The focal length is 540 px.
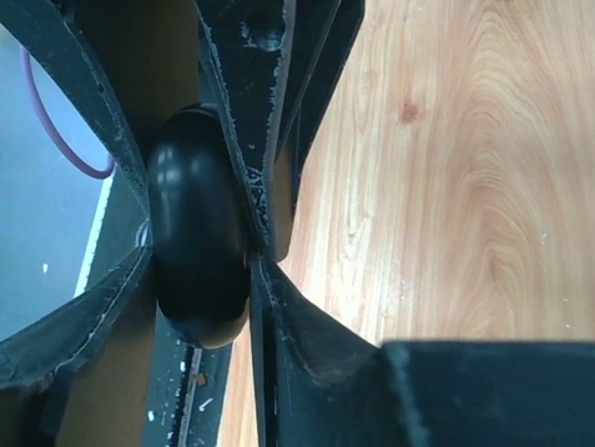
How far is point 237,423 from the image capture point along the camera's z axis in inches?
14.59

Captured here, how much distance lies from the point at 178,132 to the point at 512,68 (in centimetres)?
32.6

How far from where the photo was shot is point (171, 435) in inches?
15.30

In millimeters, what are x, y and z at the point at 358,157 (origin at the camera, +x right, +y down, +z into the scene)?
(44, -49, 408)

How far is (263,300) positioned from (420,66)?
1.150ft

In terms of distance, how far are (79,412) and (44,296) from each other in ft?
1.518

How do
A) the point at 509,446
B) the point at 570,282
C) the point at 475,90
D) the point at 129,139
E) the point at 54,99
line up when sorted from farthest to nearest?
1. the point at 54,99
2. the point at 475,90
3. the point at 570,282
4. the point at 129,139
5. the point at 509,446

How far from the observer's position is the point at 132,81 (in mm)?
123

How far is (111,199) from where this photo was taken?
1.594 feet

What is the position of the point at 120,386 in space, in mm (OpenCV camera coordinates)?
(-31, 28, 90)

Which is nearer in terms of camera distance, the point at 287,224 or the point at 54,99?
the point at 287,224

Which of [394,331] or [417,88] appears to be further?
[417,88]

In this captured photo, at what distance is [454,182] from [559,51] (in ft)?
0.371

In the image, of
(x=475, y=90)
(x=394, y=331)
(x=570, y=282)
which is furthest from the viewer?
(x=475, y=90)

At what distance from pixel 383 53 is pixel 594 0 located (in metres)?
0.141

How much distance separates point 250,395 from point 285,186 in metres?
0.266

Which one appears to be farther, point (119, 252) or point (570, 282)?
point (119, 252)

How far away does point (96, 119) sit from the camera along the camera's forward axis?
123mm

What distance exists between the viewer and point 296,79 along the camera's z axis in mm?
131

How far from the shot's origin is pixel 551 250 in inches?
13.36

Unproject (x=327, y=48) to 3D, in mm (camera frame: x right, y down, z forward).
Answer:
(8, -49, 150)

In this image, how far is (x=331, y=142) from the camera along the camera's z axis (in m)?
0.421

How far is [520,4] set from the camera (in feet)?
1.317
